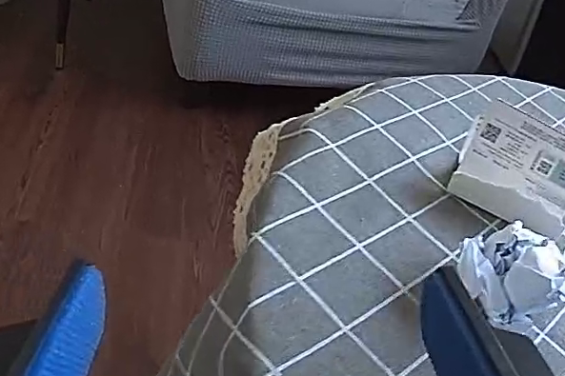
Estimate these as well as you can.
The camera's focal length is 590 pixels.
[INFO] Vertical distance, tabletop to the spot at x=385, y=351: 0 centimeters.
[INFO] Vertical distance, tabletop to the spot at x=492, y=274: 2 centimeters.
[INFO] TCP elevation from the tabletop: 10 centimeters.
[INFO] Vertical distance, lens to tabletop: 21 centimeters.
